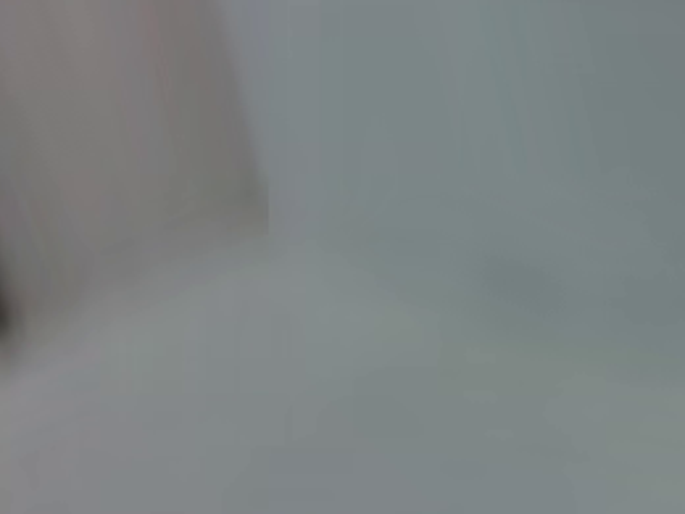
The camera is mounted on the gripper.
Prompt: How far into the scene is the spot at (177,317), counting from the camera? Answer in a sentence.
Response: That's 84.7 centimeters.

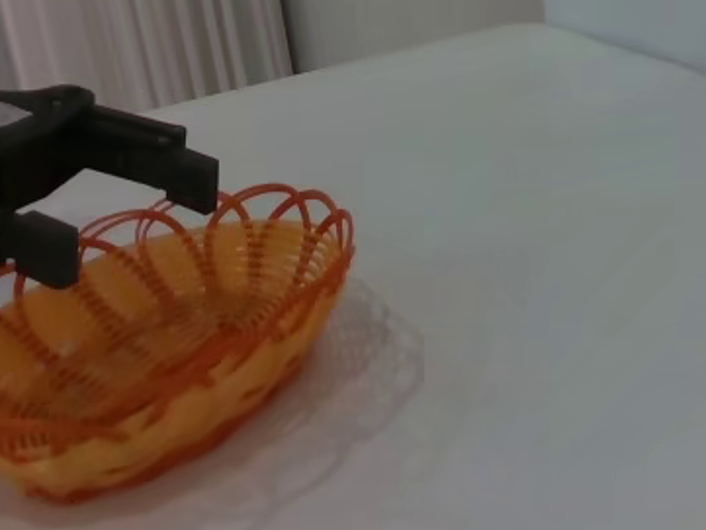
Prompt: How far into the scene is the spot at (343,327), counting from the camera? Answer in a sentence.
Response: That's 48.7 centimeters.

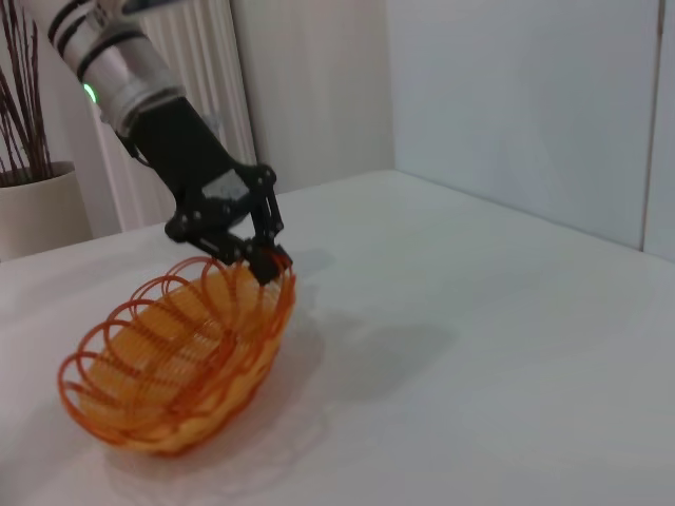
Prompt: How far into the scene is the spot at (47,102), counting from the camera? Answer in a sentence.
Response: That's 201.5 centimeters.

